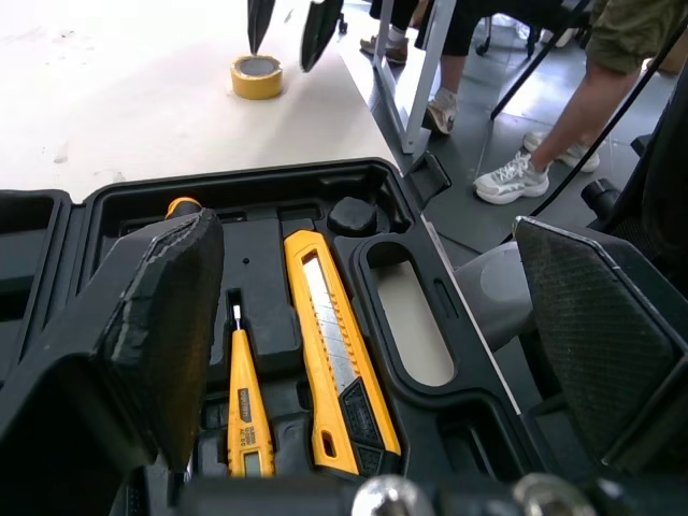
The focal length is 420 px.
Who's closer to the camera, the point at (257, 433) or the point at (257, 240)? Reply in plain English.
In the depth comparison of the point at (257, 433) and the point at (257, 240), the closer one is the point at (257, 433).

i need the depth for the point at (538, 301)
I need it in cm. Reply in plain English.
The depth of the point at (538, 301) is 9.0 cm.

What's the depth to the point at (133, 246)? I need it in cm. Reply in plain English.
Measured from the camera, the point at (133, 246) is 6.9 cm away.

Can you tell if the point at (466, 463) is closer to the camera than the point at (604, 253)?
Nope

